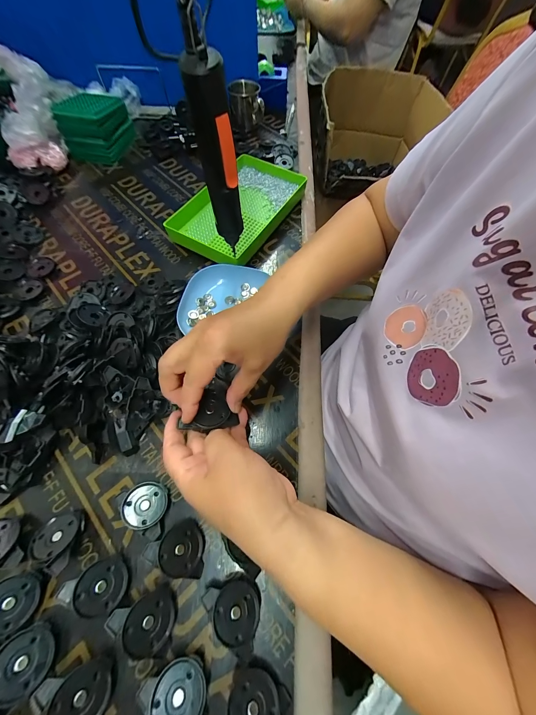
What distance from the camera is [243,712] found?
0.221 metres

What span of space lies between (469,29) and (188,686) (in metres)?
3.112

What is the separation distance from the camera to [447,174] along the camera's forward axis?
20.2 centimetres

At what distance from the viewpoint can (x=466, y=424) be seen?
6.99 inches

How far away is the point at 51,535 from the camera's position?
27.2 centimetres

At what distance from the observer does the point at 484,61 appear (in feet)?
1.979

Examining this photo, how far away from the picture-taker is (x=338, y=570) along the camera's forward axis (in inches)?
7.08

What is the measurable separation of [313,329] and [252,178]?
14.21 inches

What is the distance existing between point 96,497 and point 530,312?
418 mm

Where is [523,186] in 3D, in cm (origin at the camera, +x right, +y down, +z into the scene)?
(16.0, -10.8, 15.7)

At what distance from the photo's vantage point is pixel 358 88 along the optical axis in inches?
28.27

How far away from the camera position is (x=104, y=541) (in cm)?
28.4

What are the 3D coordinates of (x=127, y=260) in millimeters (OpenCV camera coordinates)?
(-238, -167, 448)

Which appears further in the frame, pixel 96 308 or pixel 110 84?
pixel 110 84

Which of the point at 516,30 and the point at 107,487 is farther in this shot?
the point at 516,30

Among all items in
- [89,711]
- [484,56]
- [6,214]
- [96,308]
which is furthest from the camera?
[484,56]

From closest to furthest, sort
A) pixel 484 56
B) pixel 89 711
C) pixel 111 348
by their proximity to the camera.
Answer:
pixel 89 711
pixel 111 348
pixel 484 56

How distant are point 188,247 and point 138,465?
33.6 cm

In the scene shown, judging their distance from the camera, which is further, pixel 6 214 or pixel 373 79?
pixel 373 79

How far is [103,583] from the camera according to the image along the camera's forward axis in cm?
25.8

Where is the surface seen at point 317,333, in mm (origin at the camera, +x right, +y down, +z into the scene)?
(71, -35, 372)

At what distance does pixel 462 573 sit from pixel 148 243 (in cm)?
61.1

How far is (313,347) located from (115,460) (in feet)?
0.929
